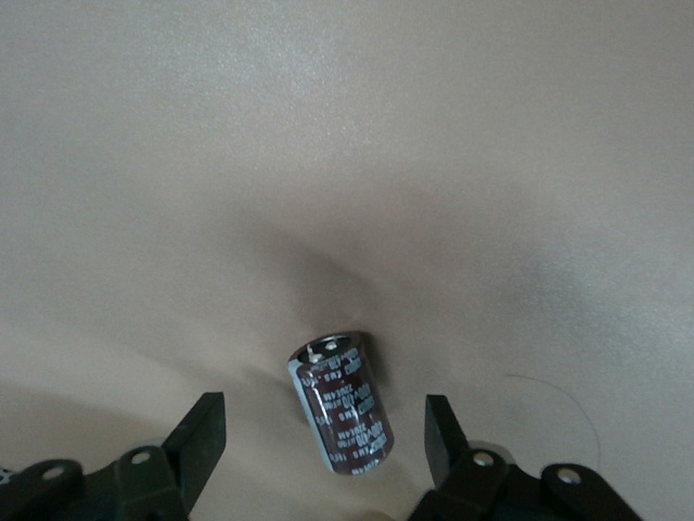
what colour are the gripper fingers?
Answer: black
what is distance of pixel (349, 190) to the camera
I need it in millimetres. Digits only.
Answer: 162
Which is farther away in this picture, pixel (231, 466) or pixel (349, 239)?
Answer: pixel (231, 466)
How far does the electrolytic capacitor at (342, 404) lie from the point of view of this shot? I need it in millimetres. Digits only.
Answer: 152
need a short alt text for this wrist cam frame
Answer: A capacitor lies on a plain pale surface between two gripper fingers.
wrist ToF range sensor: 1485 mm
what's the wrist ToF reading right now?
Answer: The wrist ToF sensor reads 1485 mm.
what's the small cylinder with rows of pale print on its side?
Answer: an electrolytic capacitor
